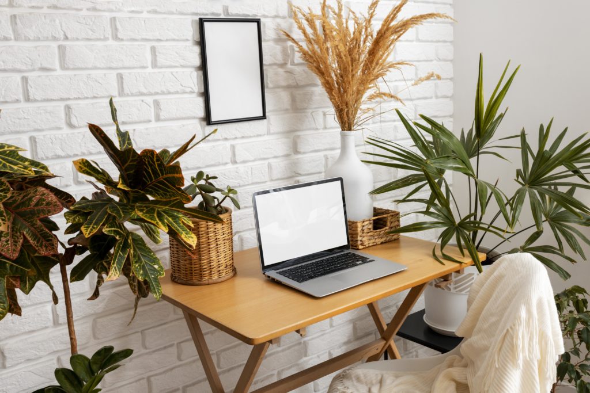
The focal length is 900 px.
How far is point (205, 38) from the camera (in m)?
2.520
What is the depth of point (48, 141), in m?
2.303
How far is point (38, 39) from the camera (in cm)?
226.1
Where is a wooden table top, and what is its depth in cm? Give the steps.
Location: (294, 307)
Edge pixels: (162, 297), (483, 257)
Span in pixels = √((483 − 162)² + (297 − 257)²) = 323 px
True span ≈ 81.9 cm
Distance = focal length × true span ÷ span in pixels = 900 × 81.9 ÷ 323 = 228.2 cm
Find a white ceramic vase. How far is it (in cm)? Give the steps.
Location: (352, 179)
Edge pixels: (342, 130), (362, 219)
Span in pixels = √((362 − 342)² + (219 − 130)²) = 91 px
True span ≈ 26.8 cm
Distance = focal length × true span ÷ span in pixels = 900 × 26.8 ÷ 91 = 265.1 cm
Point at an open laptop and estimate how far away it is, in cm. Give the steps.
Location: (312, 240)
Edge pixels: (254, 193), (363, 282)
Span in pixels = √((363 − 254)² + (282 − 193)²) = 141 px
True span ≈ 38.8 cm
Distance = focal length × true span ÷ span in pixels = 900 × 38.8 ÷ 141 = 247.7 cm
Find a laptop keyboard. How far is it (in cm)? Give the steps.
Location: (324, 266)
Edge pixels: (276, 272), (373, 259)
Span in pixels = √((373 − 276)² + (272 − 259)²) = 98 px
True span ≈ 26.6 cm
Distance = focal length × true span ÷ span in pixels = 900 × 26.6 ÷ 98 = 244.3 cm
